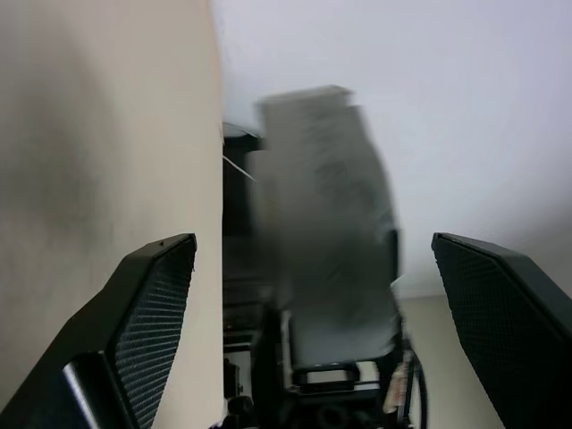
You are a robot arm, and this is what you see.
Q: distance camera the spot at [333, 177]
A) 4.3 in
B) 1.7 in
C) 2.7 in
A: A
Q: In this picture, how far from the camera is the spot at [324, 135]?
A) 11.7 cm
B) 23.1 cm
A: A
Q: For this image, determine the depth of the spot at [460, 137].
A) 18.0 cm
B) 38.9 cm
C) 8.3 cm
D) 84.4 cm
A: D
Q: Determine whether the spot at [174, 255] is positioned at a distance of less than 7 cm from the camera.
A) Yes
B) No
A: B
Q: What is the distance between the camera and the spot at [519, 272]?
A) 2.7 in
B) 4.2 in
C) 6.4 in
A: A
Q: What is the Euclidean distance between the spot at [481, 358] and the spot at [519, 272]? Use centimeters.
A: 2.4 cm
